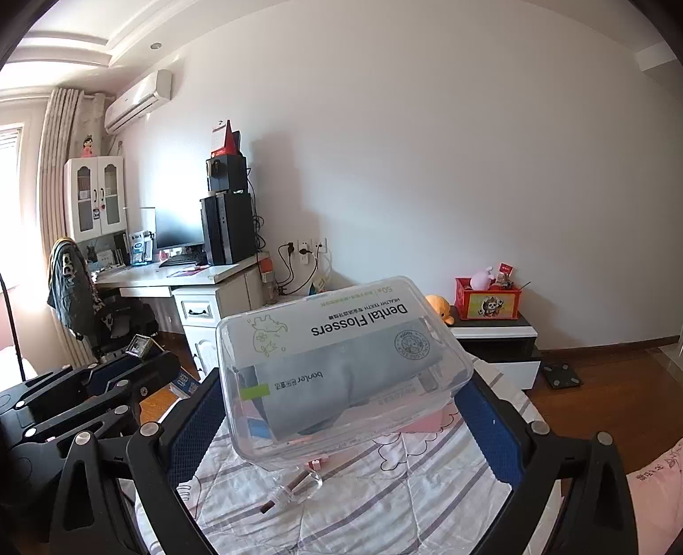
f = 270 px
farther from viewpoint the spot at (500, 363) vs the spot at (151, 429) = The spot at (500, 363)
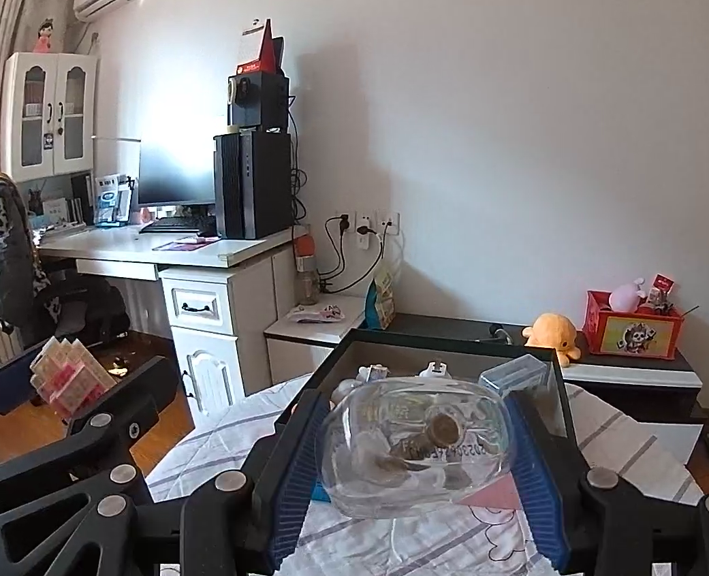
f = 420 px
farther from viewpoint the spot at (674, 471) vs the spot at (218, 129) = The spot at (218, 129)
